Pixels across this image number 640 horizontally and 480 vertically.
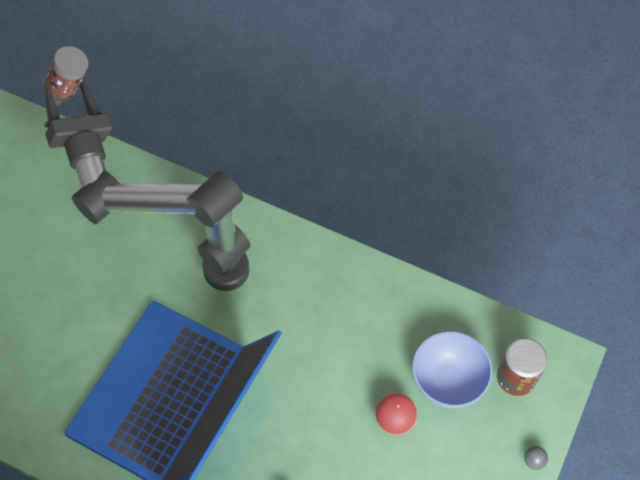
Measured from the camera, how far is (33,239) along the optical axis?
7.384ft

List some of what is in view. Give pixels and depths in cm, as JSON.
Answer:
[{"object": "can", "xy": [521, 367], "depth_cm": 204.0}, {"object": "bottle", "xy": [66, 73], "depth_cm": 206.6}]

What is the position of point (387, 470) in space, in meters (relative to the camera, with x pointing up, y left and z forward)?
(-0.411, -0.120, 2.061)

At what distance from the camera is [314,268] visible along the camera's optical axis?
223.9 cm

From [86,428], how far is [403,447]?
569mm

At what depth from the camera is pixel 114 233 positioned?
2261mm

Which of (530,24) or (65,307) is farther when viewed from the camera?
(530,24)

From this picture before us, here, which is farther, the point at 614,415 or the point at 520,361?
the point at 614,415

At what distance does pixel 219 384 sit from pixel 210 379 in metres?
0.019

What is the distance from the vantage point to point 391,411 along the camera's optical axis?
204.1cm

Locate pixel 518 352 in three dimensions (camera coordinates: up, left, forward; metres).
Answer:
(-0.200, -0.352, 2.053)

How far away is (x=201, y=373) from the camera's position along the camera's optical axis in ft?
6.958

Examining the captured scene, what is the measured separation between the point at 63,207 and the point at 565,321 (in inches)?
53.20

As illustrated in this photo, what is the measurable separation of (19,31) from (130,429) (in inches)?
65.34

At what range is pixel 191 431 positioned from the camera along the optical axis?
207.1cm

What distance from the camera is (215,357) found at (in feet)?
7.007

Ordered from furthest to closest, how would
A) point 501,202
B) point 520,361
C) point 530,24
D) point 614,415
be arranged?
1. point 530,24
2. point 501,202
3. point 614,415
4. point 520,361

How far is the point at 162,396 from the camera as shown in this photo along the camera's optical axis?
2.100 metres
